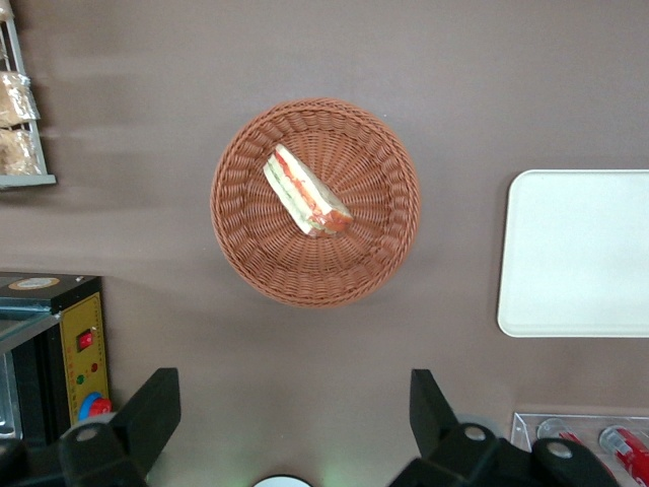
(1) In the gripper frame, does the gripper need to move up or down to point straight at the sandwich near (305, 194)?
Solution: Up
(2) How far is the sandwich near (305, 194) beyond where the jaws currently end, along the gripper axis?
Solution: Approximately 345 millimeters
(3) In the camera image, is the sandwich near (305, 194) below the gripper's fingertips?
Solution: No
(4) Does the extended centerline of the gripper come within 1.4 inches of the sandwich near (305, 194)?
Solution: No
